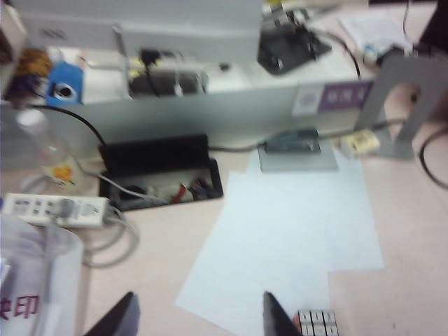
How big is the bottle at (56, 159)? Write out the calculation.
True size: about 19.2 cm
Endpoints: (26, 109), (76, 193)
Apparent size = sqrt((76 - 26)^2 + (193 - 109)^2) = 98 px
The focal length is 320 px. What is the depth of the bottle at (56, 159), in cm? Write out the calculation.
Depth = focal length * true size / apparent size = 320 * 19.2 / 98 = 62.7 cm
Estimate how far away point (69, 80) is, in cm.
77.7
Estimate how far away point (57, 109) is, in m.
0.591
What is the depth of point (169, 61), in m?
0.736
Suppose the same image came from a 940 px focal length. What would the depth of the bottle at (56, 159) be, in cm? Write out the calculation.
Depth = focal length * true size / apparent size = 940 * 19.2 / 98 = 184.2 cm
